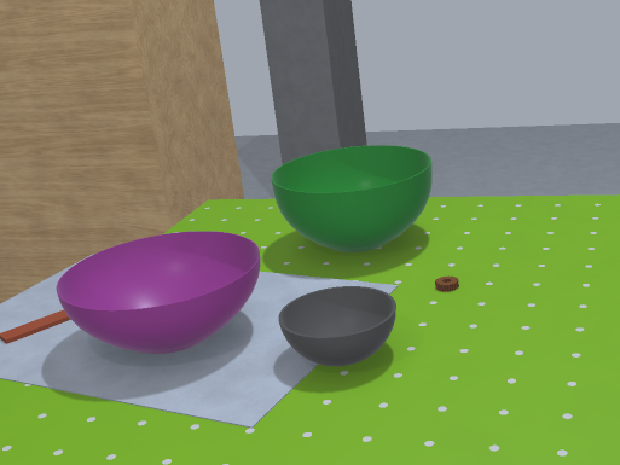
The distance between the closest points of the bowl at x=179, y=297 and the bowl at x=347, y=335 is 4 centimetres.
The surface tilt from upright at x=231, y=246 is 14°.
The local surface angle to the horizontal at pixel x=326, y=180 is 72°.
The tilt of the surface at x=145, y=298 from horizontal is 39°.
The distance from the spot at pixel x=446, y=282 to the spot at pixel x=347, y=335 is 23 centimetres.
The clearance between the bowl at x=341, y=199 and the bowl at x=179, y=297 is 10 centimetres.
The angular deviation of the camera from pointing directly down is 70°.
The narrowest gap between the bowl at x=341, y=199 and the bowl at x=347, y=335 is 16 centimetres.
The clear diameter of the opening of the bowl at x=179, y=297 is 21 centimetres.
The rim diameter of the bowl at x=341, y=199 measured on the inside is 20 centimetres.
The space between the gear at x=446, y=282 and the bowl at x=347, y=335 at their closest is 12 centimetres.
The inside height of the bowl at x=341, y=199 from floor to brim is 10 centimetres.
